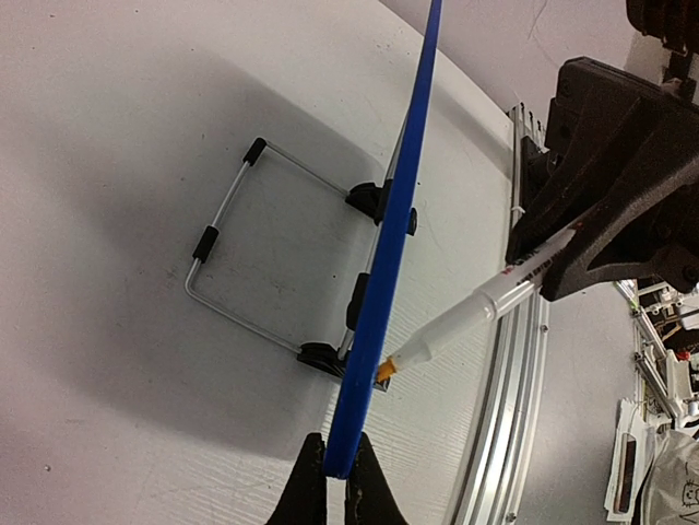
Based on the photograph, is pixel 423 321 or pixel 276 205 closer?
pixel 276 205

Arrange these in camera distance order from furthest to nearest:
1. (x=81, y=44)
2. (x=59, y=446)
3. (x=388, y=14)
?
(x=388, y=14), (x=81, y=44), (x=59, y=446)

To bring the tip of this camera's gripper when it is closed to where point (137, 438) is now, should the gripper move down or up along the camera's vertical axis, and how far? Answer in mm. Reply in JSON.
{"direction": "down", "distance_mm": 65}

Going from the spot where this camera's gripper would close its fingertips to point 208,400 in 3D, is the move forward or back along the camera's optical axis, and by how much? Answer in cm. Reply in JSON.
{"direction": "forward", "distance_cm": 13.5}

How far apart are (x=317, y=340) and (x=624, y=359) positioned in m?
0.704

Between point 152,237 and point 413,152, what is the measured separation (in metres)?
0.217

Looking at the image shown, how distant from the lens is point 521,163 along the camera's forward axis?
576 millimetres

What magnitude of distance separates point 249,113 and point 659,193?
328 millimetres

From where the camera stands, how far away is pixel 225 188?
291mm

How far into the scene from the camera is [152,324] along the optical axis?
227 millimetres

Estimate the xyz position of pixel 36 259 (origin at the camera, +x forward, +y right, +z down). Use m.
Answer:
(0.195, -0.207, 0.002)

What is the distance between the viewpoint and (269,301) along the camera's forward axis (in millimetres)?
278

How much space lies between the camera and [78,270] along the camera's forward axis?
0.689 ft

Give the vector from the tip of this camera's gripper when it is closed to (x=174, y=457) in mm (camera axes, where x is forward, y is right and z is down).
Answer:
(109, -109, 80)

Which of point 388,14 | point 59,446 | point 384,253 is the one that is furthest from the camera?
point 388,14

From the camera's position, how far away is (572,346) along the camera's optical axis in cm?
48.6

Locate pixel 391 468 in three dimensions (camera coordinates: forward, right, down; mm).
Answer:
(277, 43, 179)

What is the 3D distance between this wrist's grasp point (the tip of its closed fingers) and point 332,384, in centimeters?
19.3

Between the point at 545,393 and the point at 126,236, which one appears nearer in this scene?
the point at 126,236

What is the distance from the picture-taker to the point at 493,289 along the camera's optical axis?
0.088 meters

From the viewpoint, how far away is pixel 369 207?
35.0cm

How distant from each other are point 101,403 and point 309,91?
1.162ft

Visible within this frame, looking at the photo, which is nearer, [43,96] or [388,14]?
[43,96]

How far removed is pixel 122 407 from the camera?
198 millimetres

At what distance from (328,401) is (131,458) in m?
0.151

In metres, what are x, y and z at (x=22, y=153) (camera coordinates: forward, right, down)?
(0.206, -0.244, -0.079)

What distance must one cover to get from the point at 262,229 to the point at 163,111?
0.456 feet
